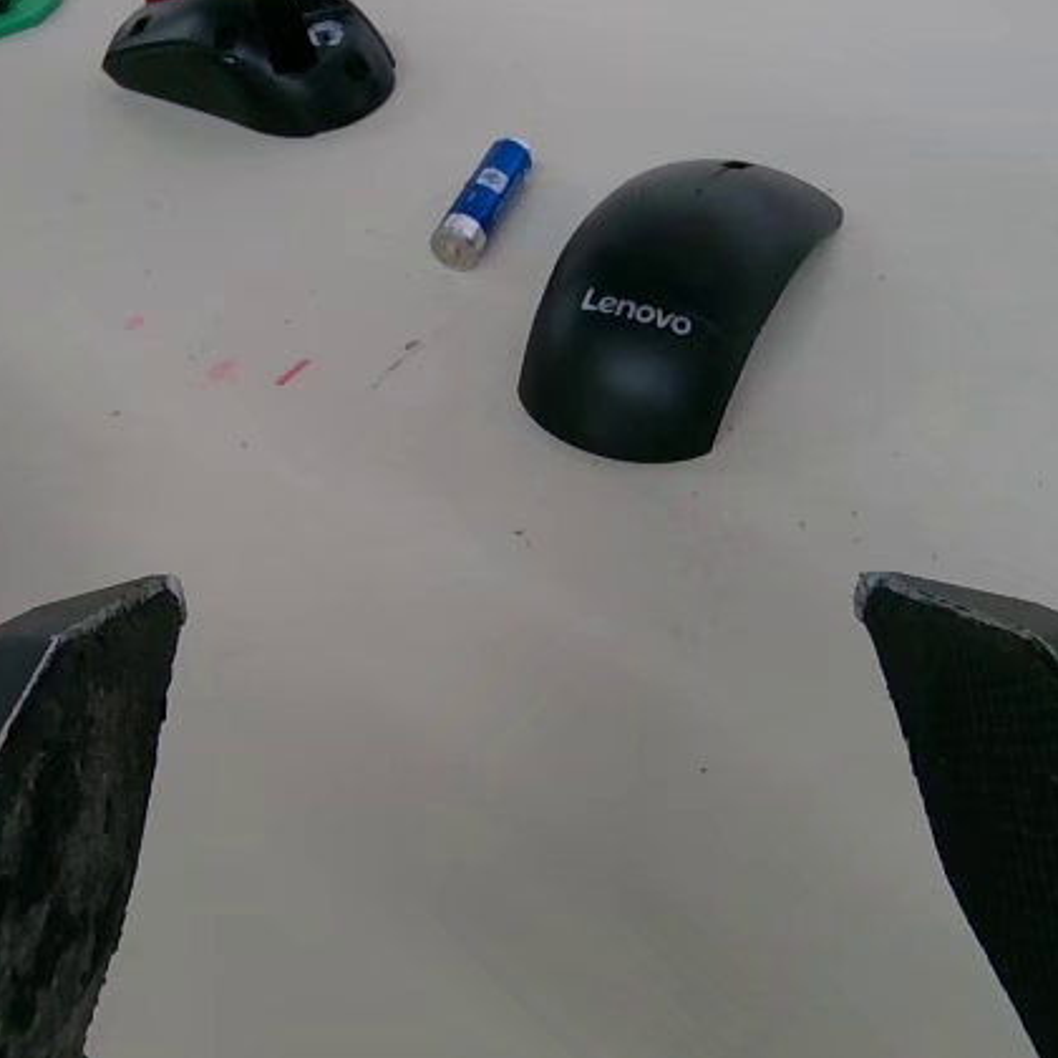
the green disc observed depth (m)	0.401
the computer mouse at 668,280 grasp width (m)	0.048
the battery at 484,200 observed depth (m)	0.270
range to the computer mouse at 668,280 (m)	0.217
